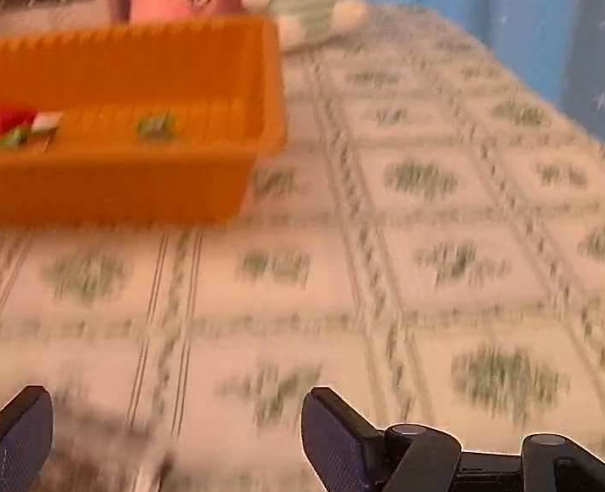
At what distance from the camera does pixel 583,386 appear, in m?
0.264 m
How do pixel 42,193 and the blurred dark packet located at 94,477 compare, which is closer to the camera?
The blurred dark packet located at 94,477
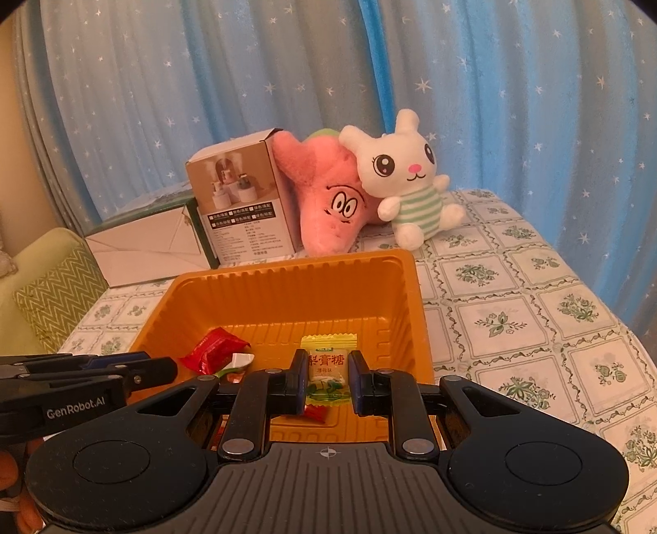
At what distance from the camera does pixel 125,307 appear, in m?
0.453 m
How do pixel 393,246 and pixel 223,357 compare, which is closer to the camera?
Pixel 223,357
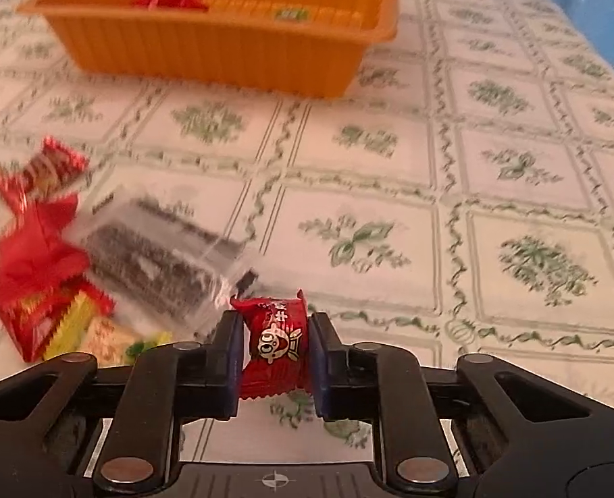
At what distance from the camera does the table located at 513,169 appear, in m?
0.295 m
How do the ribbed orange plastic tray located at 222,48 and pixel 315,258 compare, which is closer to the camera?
Pixel 315,258
